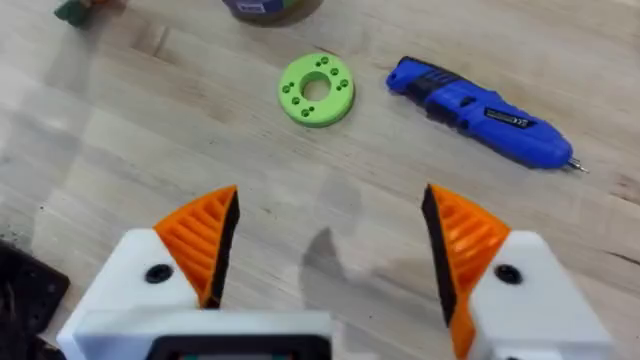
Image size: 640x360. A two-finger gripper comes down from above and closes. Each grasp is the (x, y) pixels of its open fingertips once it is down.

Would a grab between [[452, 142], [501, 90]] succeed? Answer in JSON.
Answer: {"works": true}

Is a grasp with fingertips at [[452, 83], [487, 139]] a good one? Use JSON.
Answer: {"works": false, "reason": "too_narrow"}

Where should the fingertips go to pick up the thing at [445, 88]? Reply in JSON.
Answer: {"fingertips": [[456, 140], [491, 87]]}

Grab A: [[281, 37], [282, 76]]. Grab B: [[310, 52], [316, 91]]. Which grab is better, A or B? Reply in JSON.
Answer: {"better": "B", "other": "finger_hits_object"}

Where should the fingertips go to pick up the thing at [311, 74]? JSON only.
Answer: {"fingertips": [[318, 93], [360, 80]]}

